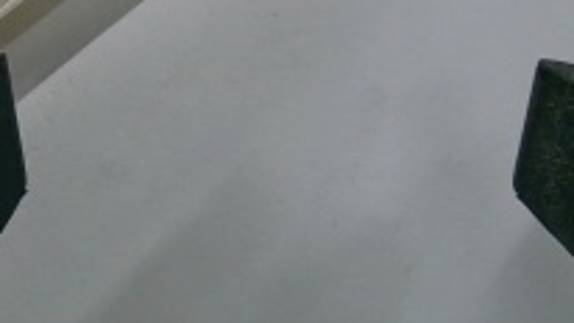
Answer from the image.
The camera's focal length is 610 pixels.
So which is further, the point at 458,296 or the point at 408,51?
Answer:
point at 408,51
Calculate the distance from the point at 553,251 to the point at 397,90. (in millimetres) Digits only.
Answer:
47
Find the real distance, not the image one, between the point at 202,160 and the point at 458,296. (in millimetres) Digits only.
Answer:
61
So how far is the point at 157,123 from the point at 385,246 in millimetres? Digits only.
Answer:
60
